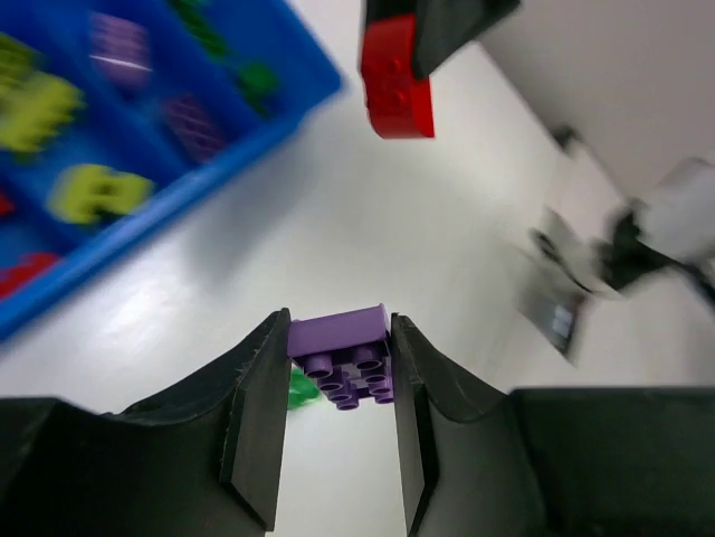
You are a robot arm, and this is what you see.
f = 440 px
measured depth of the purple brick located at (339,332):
136mm
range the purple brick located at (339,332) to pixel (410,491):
55mm
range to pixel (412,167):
534mm
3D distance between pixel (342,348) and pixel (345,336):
4mm
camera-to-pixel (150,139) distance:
307mm
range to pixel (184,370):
339mm
